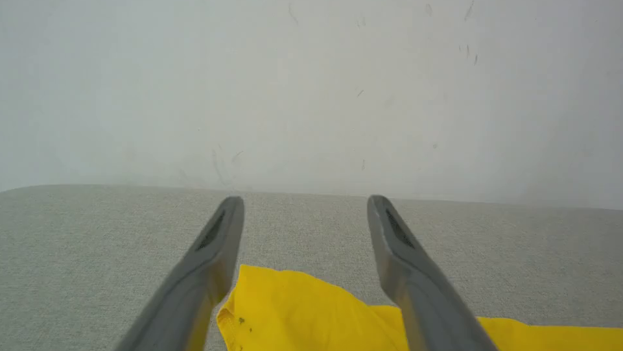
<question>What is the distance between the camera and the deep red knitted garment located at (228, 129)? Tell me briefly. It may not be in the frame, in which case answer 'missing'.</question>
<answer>missing</answer>
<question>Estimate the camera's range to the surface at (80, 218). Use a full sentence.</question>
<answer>From the look of it, the surface at (80, 218) is 0.360m from the camera.</answer>
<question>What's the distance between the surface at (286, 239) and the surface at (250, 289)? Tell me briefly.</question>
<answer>Straight-line distance, the surface at (286, 239) to the surface at (250, 289): 0.120m.</answer>
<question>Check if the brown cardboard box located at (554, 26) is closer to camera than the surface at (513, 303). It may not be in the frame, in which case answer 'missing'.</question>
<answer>missing</answer>
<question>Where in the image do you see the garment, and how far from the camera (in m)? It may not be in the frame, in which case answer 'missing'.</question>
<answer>(292, 329), 0.207m</answer>
